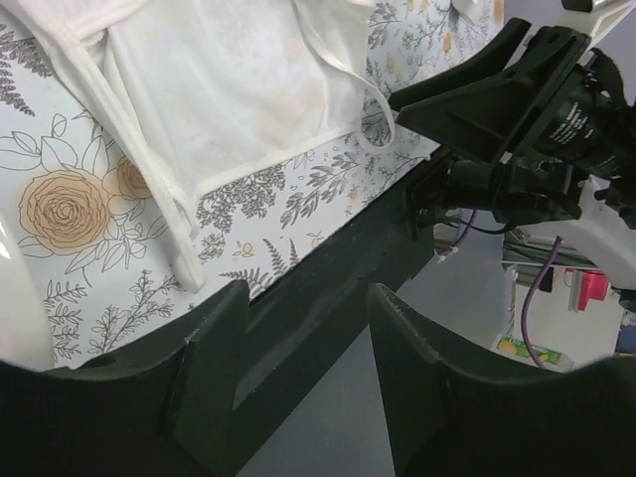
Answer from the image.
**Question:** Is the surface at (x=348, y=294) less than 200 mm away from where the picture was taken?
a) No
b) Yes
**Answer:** a

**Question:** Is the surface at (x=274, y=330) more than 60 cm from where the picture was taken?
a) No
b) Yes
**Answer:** a

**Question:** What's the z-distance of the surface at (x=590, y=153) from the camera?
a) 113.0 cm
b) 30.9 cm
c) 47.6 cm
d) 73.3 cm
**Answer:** b

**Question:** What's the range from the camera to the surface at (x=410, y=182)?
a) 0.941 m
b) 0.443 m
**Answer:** b

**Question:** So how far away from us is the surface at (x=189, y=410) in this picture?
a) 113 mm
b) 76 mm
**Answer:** b

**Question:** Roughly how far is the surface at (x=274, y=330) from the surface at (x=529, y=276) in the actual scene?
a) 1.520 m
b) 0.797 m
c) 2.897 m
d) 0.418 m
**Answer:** b

